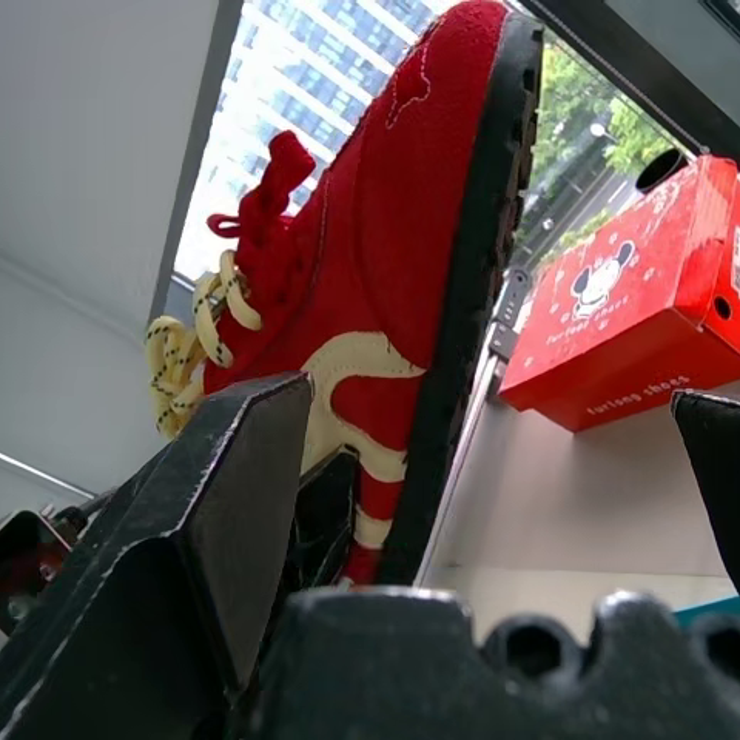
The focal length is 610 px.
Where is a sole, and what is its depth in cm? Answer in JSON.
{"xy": [498, 173], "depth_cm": 12.5}
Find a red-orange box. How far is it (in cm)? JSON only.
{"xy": [646, 312], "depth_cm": 39.6}
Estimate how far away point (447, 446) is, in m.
0.138
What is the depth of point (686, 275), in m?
0.389
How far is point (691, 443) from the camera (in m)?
0.100
